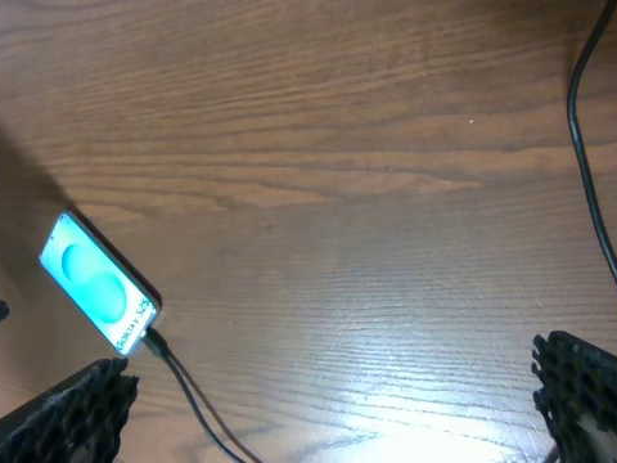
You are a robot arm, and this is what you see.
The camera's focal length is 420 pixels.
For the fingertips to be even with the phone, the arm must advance 255 mm.
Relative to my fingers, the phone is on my left.
